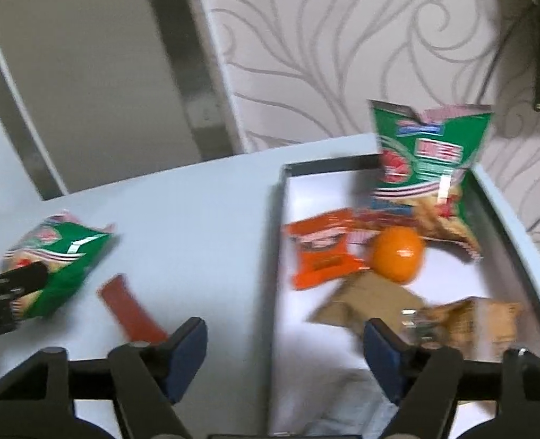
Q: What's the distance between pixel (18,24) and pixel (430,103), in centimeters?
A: It comes to 64.2 centimeters.
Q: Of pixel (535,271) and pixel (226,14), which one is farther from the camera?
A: The more distant is pixel (226,14).
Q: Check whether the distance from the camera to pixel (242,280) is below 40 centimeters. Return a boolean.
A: True
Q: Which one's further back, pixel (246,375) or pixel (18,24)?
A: My answer is pixel (18,24).
